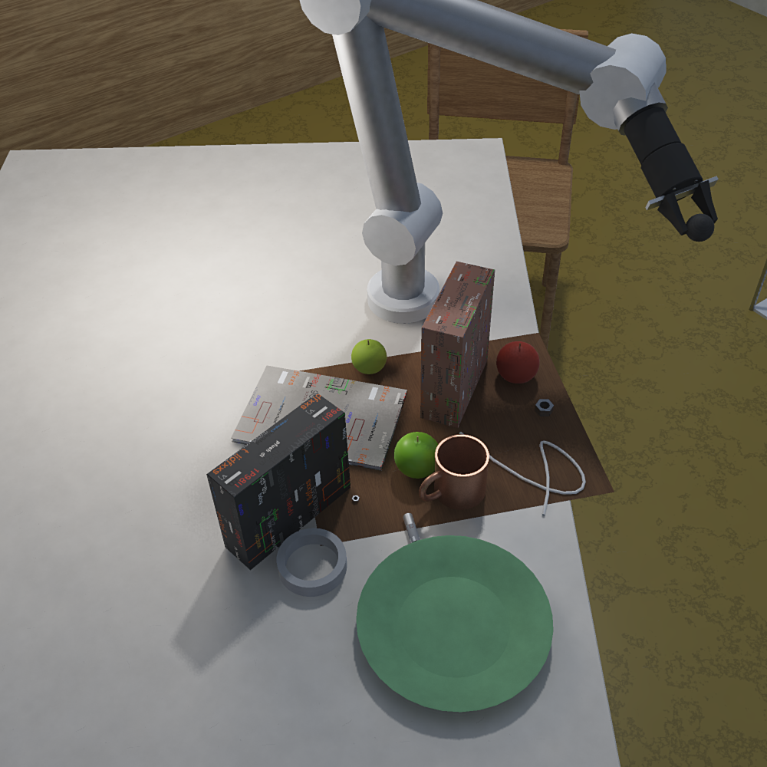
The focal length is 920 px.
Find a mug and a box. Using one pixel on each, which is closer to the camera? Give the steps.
Mug: pixel (460, 462), depth ≈ 141.3 cm
Box: pixel (281, 479), depth ≈ 125.0 cm
Compare the depths: 125.0 < 141.3
Closer to the camera: box
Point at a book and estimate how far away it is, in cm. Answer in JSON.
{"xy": [352, 396], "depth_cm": 152.7}
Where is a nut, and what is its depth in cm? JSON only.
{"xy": [544, 404], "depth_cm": 151.1}
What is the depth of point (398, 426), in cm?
149.3
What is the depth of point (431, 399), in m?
1.461
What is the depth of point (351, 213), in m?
1.899
